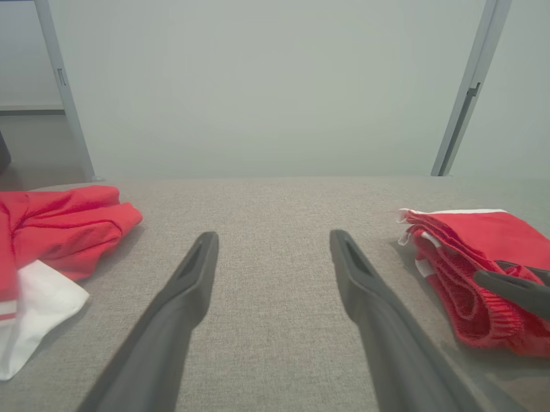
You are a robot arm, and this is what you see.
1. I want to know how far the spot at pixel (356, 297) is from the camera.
about 7.8 centimeters
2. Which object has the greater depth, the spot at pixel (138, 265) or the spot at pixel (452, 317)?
the spot at pixel (138, 265)
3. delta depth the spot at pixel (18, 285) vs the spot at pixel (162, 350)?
about 13.4 centimeters
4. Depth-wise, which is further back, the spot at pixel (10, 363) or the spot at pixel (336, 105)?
the spot at pixel (336, 105)
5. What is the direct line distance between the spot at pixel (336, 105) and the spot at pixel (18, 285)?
about 69.9 centimeters
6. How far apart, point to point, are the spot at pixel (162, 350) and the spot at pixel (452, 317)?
about 23.1 centimeters
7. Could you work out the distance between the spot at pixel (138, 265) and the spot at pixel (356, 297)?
about 24.0 centimeters
